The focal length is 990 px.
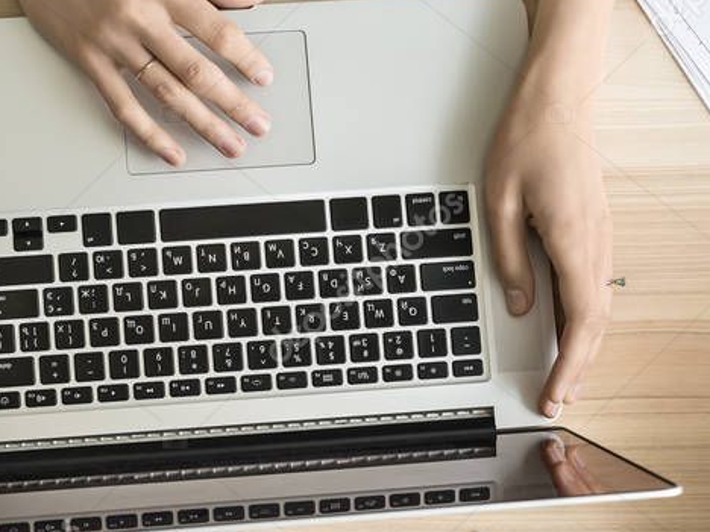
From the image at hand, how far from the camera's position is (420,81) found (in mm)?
778

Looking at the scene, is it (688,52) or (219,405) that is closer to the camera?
(219,405)

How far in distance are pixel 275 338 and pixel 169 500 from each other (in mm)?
142

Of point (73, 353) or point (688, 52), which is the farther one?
point (688, 52)

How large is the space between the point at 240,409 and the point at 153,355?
0.07 meters

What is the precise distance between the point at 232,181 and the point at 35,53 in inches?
7.0

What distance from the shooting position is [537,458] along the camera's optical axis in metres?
0.70

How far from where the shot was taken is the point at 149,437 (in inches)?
27.7

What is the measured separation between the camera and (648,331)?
802 millimetres

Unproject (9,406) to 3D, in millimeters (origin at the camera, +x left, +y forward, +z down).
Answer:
(249, 691, 101)

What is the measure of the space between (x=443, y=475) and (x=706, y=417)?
0.82 feet

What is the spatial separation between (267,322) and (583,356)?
236 millimetres

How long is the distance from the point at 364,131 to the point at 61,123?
23 centimetres

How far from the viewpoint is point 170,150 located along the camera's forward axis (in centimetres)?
73

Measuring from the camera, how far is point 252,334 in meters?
0.72

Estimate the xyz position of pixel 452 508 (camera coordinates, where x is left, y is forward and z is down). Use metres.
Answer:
(-0.06, 0.63, 0.16)

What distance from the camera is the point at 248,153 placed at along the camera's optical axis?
76cm

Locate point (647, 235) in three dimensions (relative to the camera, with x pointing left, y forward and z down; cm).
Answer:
(-23, 81, -2)

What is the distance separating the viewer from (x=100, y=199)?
73 cm

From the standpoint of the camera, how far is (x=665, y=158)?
0.82 metres
